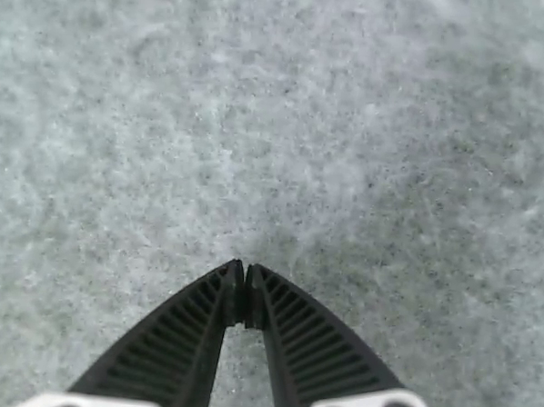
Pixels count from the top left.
Along the camera's viewing axis, the spot at (403, 45) is 16.7 centimeters out.
The spot at (186, 146) sits 16.8 centimeters from the camera.
From where the picture was taken, the spot at (136, 279) is about 16.4 centimeters away.
From where the picture was taken, the spot at (180, 163) is about 16.7 centimeters away.
The camera's distance to the spot at (376, 142) comes out to 16.5 centimeters.
The camera sees the spot at (120, 38) at a depth of 17.1 centimeters.
